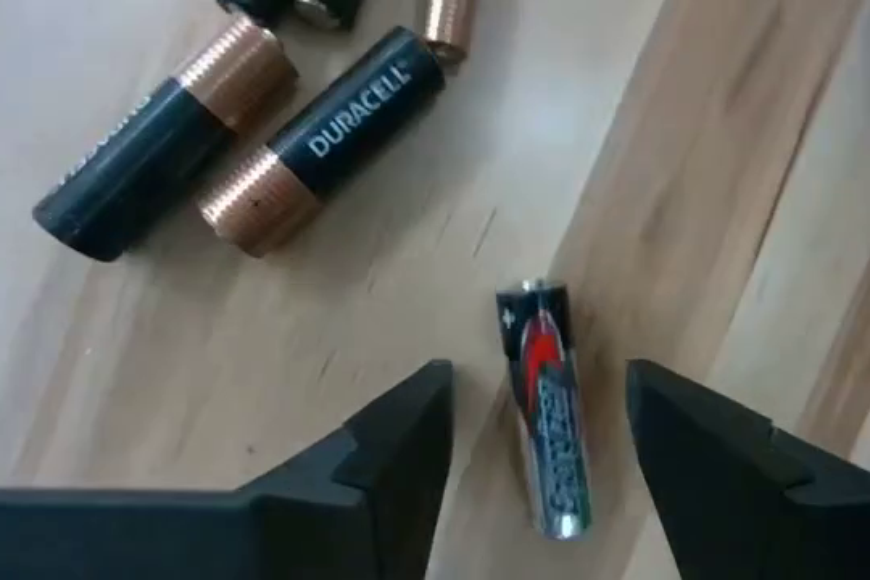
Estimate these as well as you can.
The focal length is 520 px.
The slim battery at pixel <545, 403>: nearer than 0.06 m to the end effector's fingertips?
Yes.
